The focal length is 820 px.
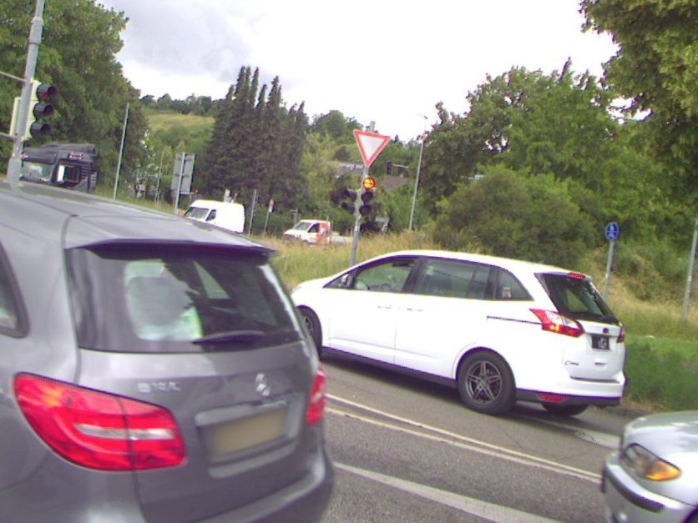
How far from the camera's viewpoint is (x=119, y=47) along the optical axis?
6168 centimetres

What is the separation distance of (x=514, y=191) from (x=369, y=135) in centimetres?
1097

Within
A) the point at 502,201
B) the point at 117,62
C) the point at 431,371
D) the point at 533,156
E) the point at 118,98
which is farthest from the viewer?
the point at 118,98

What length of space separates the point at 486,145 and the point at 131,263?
46346 millimetres

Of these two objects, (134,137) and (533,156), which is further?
(134,137)

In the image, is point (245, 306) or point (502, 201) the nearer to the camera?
point (245, 306)

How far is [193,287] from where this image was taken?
2.56 m

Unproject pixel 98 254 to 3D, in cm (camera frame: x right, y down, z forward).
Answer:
(-77, -2, 246)

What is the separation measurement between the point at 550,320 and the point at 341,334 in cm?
584

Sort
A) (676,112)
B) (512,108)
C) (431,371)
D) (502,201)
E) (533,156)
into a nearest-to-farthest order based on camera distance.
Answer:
(431,371) < (676,112) < (502,201) < (533,156) < (512,108)

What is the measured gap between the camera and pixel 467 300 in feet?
30.8

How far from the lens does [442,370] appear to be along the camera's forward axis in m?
9.45

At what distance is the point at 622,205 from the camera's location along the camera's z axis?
3381cm

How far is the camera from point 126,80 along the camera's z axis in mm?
71687

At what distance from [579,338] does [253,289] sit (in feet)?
21.5

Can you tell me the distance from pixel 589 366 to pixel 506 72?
40.3m

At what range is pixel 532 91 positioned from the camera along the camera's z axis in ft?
146

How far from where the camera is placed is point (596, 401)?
907cm

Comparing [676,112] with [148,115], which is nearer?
[676,112]

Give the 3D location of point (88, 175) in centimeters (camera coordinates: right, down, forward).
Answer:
(-1075, -340, 3278)

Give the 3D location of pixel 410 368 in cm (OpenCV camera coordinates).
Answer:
(67, 117, 974)

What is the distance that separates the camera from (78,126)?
5994cm

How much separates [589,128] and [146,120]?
148 ft
